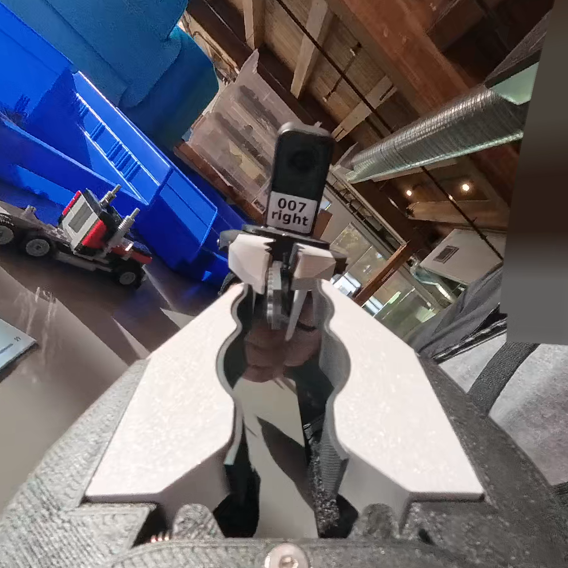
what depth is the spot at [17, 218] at approximately 255 millimeters
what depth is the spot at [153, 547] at approximately 48 millimeters
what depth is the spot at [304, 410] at approximately 413 millimeters
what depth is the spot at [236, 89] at approximately 1805 millimeters
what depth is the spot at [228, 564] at approximately 46 millimeters
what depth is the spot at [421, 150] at approximately 3874 millimeters
